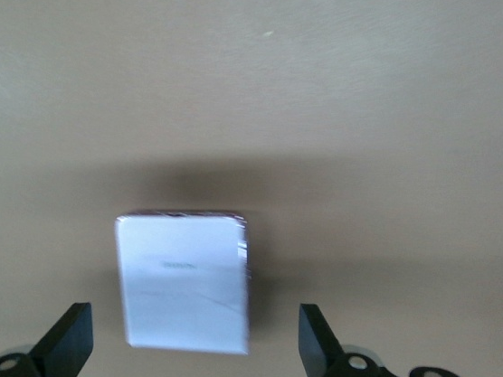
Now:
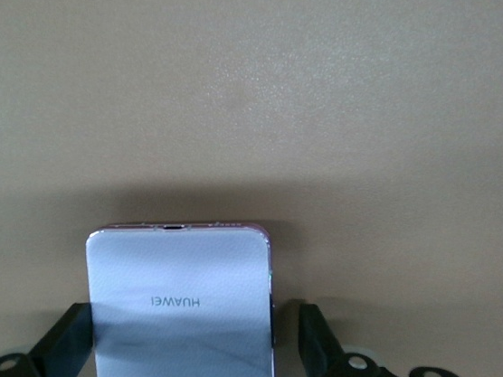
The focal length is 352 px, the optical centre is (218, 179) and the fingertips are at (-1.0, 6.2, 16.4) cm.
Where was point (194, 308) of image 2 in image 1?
[192, 270]
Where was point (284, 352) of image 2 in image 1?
[261, 290]
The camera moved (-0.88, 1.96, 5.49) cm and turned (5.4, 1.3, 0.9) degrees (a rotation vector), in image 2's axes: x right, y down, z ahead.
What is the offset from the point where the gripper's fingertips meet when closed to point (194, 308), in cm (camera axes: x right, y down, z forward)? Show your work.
Match in image 1: (192, 270)
Lens distortion: small
With the camera's turn undone = (192, 270) rotated by (-5.4, -1.3, -0.9) degrees = (185, 307)
Parallax in x = 185 - 194 = -9 px, too small to triangulate
Depth ≈ 13.2 cm
Right of the camera = (x - centre x) × depth / focal length = (194 - 218) × 13.2 / 352 = -0.9 cm
Down from the camera = (y - centre y) × depth / focal length = (308 - 179) × 13.2 / 352 = 4.8 cm
From the fingertips = (right, down, depth) - fingertips = (-0.9, 4.8, 13.2) - (-1.0, 6.2, 16.4) = (0.1, -1.4, -3.2) cm
If I closed now, would that point be between the fingertips? maybe
